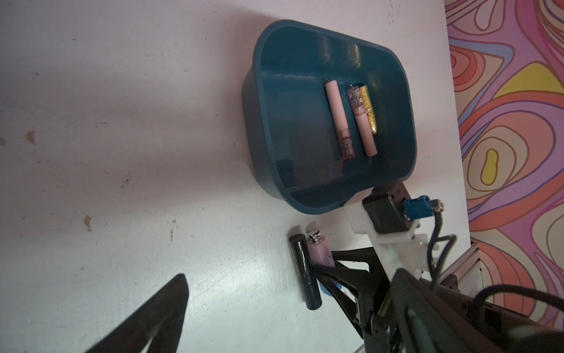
1. How far to the side of the end effector does the pink-to-blue lipstick seen at (320, 253) lie?
A: right 4.6 centimetres
B: left 4.6 centimetres
A
2. Where does the black lipstick tube seen at (304, 275) sit laterally compared with the fingertips?
A: right 2.6 centimetres
B: left 2.6 centimetres
A
3. Please estimate how far the black lipstick tube seen at (304, 275) lies ahead of the gripper tips along its pointing axis.
A: 9.3 centimetres
B: 20.0 centimetres
C: 4.3 centimetres
D: 2.0 centimetres
A
4. What distance along the pointing axis separates the jaws from the pink-to-blue lipstick seen at (320, 253)?
A: 10.9 centimetres
B: 3.9 centimetres
C: 6.5 centimetres
A
